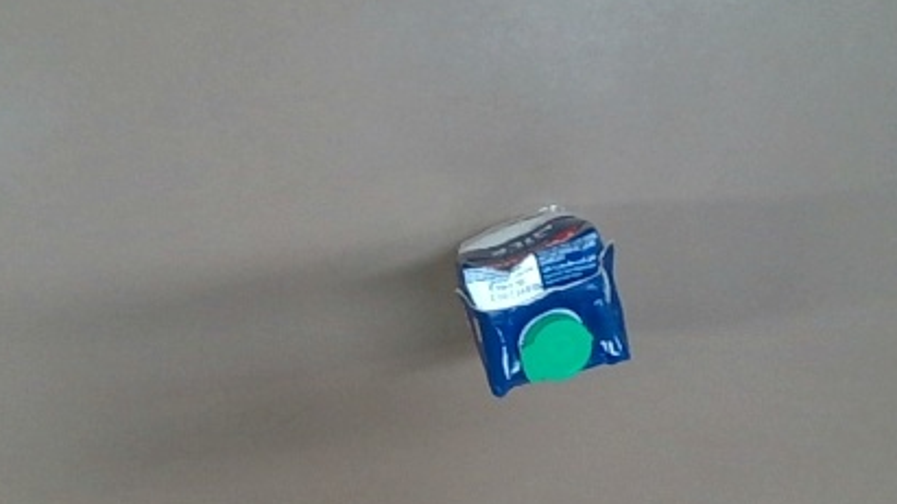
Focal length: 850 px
Operator: Let's figure out how wide the green cap at [557, 345] is. Answer in a sentence.
Robot: Edge to edge, the green cap at [557, 345] spans 3.4 centimeters.
Operator: what is distance of the green cap at [557, 345] to the camera
Answer in a sentence.
Robot: The image puts the green cap at [557, 345] at a depth of 39.1 centimeters.
